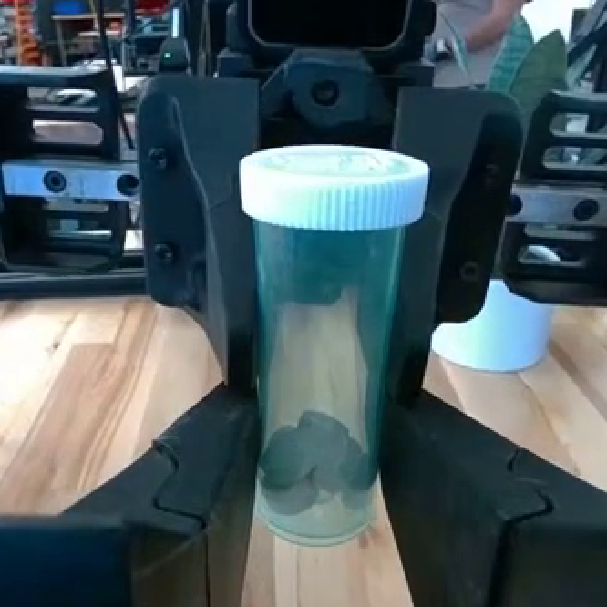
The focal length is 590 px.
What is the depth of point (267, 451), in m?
0.096
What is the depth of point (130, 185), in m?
0.171
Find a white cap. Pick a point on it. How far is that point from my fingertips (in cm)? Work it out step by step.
Where the fingertips would meet: at (327, 401), depth: about 11.0 cm
White cap: at (314, 186), depth: about 7.7 cm
Forward = object depth - fingertip depth = 7.7 - 11.0 = -3.3 cm
Right of the fingertips: about -0.5 cm
Down from the fingertips: about -3.4 cm
Total distance = sqrt(forward^2 + right^2 + down^2) = sqrt((-3.3)^2 + (-0.5)^2 + (-3.4)^2) = 4.8 cm
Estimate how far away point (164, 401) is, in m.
0.426
